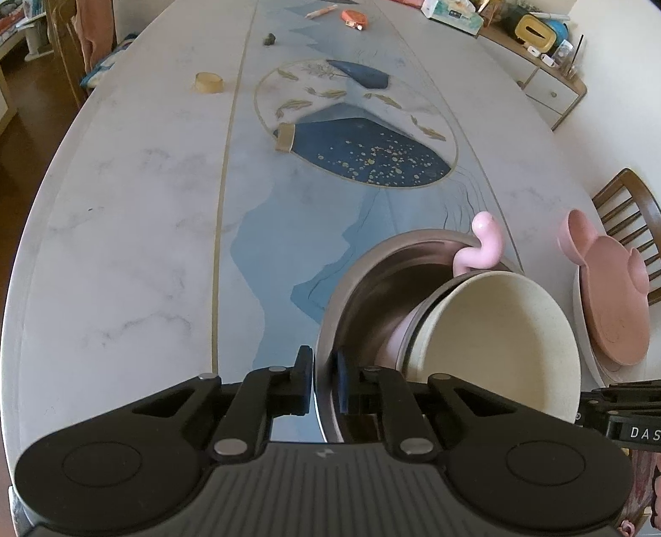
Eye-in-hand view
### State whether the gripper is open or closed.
The gripper is slightly open, with a gap between its two jaws.

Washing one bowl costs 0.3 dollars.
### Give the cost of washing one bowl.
0.3 dollars

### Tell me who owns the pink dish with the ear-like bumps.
I can't tell from the photo who owns it.

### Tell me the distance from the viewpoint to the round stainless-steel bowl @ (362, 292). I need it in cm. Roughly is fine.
16cm.

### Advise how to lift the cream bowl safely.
Grip it gently by the rim and lift it slowly so it doesn't knock against whatever it rests in.

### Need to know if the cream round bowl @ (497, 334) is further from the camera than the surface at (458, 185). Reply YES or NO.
NO

